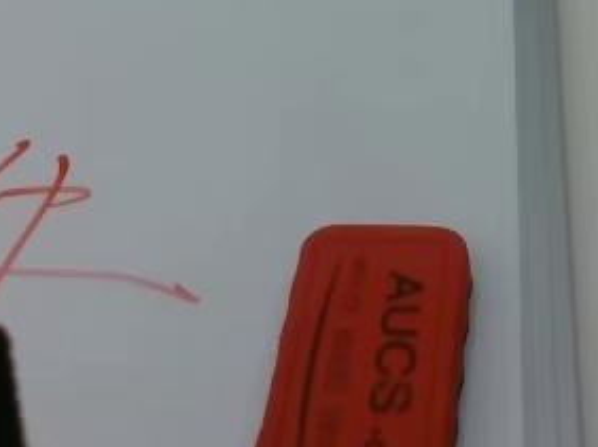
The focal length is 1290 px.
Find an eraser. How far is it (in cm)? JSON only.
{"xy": [363, 386], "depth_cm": 38.6}
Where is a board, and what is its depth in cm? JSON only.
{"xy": [215, 47], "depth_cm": 52.0}
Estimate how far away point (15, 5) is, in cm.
54.3
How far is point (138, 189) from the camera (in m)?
0.473
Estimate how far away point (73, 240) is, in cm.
46.0
